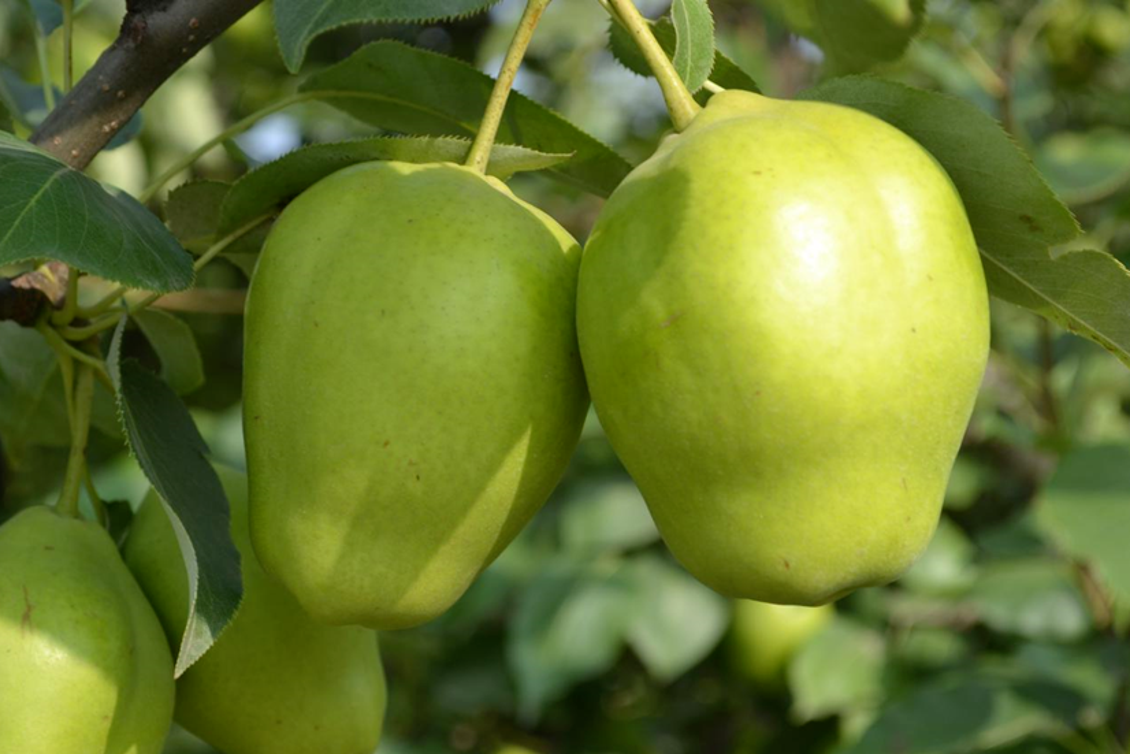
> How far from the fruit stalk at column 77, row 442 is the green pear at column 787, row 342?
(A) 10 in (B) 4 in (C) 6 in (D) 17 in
C
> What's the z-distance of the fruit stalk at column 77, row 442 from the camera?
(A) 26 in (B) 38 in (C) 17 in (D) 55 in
C
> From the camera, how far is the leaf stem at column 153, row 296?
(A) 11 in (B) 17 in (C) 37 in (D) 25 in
B
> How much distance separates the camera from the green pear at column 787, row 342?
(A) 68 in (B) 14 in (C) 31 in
B
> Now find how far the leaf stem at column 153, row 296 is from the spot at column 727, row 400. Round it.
5 in
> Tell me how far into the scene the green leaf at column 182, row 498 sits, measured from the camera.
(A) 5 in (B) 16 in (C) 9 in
B
